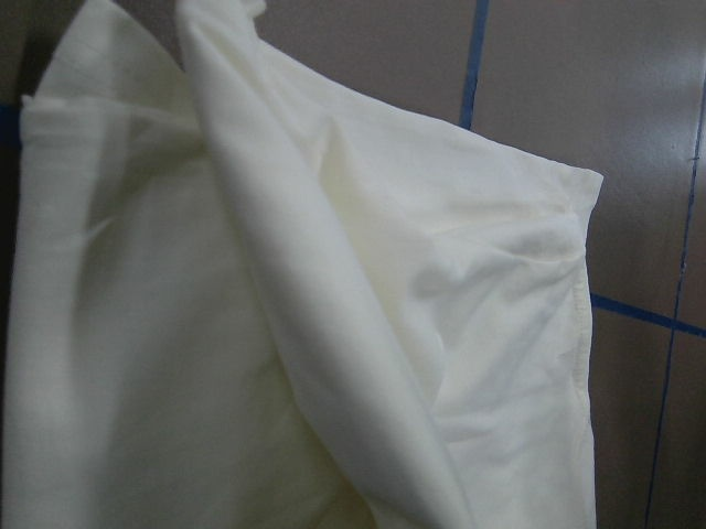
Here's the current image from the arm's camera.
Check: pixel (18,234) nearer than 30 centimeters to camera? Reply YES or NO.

YES

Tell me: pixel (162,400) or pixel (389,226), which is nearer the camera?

Pixel (162,400), it seems.

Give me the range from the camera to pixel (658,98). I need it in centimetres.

It's roughly 44.5 centimeters from the lens.

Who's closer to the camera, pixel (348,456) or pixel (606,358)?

It looks like pixel (348,456) is nearer.

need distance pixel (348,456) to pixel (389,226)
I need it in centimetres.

roughly 8.9 centimeters

